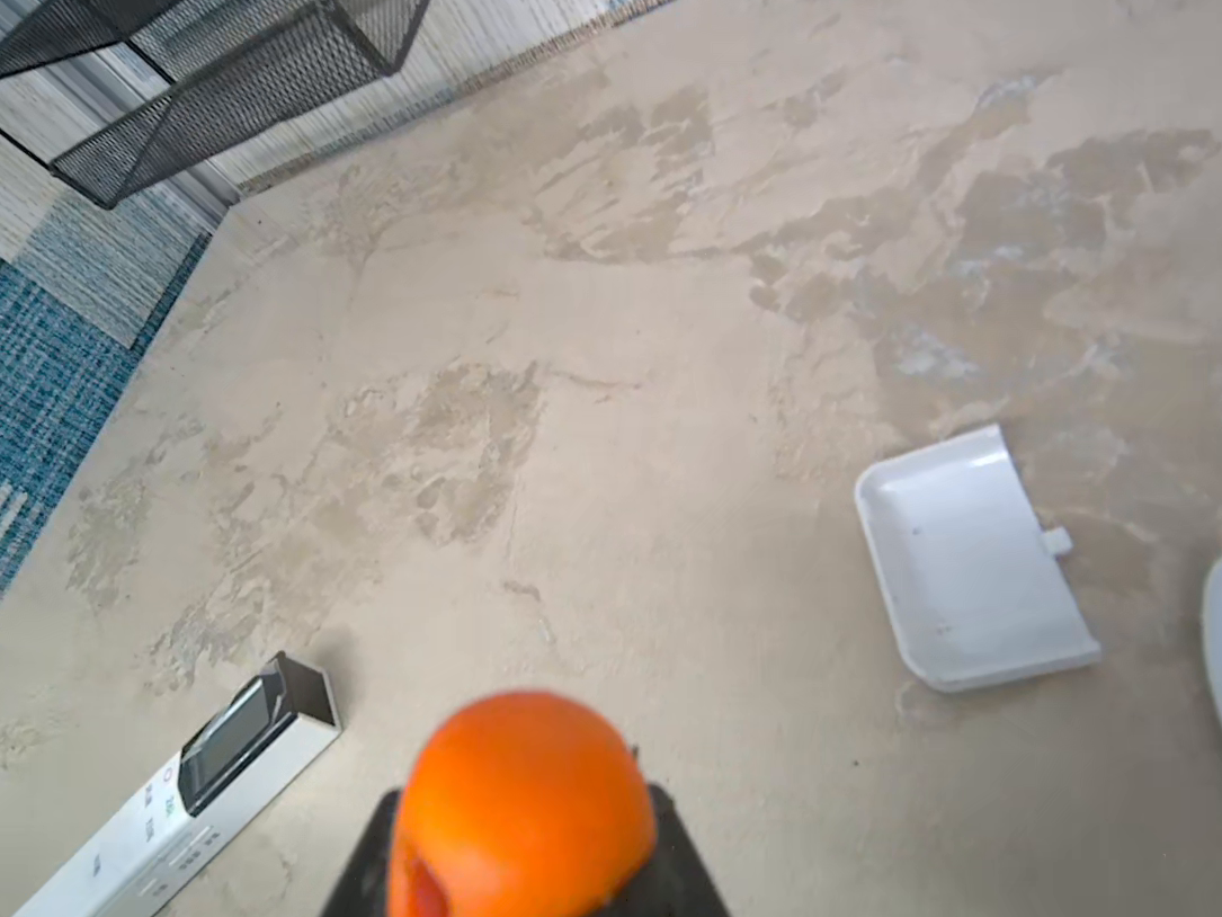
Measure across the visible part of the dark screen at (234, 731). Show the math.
True size ≈ 4.1 cm
Opposite edges: (186, 785), (265, 697)
Size in the image = sqrt((265 - 186)^2 + (785 - 697)^2) = 118 px
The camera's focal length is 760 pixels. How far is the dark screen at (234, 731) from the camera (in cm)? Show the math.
Depth = focal length * true size / size in the image = 760 * 4.1 / 118 = 26.4 cm
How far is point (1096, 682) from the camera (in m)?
0.161
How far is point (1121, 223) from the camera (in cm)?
20.8
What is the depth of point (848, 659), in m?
0.191
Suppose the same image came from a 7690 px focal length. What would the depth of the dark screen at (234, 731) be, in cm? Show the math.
Depth = focal length * true size / size in the image = 7690 * 4.1 / 118 = 267.2 cm
